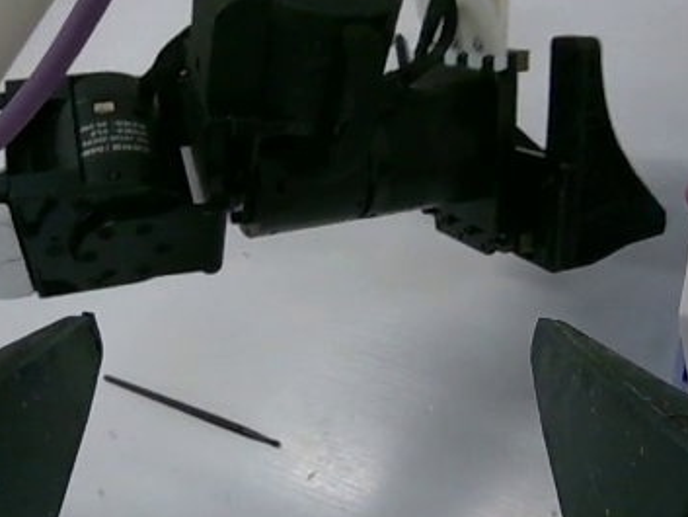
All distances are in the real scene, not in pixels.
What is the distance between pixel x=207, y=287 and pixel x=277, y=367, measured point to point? 9.7 cm
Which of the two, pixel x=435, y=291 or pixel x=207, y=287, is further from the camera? pixel x=207, y=287
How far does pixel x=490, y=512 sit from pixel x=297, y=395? 14.7 cm
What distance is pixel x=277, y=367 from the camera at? 52.1 cm
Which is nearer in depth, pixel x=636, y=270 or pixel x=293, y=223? pixel x=293, y=223
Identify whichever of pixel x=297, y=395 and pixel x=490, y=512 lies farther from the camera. pixel x=297, y=395
